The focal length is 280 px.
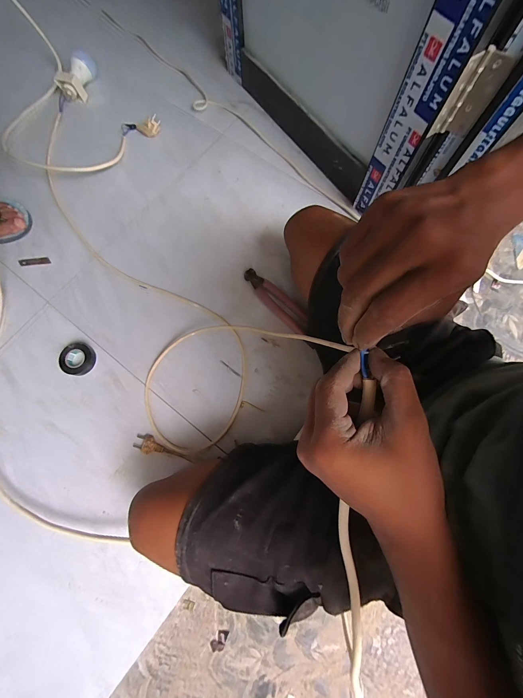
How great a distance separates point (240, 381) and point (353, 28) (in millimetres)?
645

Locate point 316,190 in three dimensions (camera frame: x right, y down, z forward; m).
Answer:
(0.136, -0.390, 0.682)

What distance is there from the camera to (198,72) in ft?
2.595

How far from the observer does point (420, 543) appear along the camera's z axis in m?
0.176

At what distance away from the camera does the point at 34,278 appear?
0.632 meters

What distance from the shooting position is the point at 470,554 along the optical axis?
218 millimetres

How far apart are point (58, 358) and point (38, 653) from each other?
19.93 inches

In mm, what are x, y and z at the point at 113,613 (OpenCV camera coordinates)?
(-254, 453, 474)

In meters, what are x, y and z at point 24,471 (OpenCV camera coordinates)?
(-0.451, 0.233, 0.527)

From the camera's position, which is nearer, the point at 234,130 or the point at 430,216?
the point at 430,216

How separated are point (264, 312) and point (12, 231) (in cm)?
62.0

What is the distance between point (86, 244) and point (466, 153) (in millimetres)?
786

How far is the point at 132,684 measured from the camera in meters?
0.570

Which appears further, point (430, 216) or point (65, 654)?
point (65, 654)

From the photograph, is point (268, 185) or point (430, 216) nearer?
point (430, 216)

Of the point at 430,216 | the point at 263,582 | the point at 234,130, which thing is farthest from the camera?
the point at 234,130

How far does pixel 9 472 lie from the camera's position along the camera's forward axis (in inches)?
20.74

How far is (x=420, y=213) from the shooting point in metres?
0.156

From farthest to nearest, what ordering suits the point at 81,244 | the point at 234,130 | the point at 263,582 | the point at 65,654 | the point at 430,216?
the point at 234,130 > the point at 81,244 > the point at 65,654 > the point at 263,582 > the point at 430,216

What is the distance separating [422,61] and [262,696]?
3.750ft

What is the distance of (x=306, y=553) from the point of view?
328 mm

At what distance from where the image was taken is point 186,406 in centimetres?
55.6

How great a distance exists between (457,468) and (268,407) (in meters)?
0.342
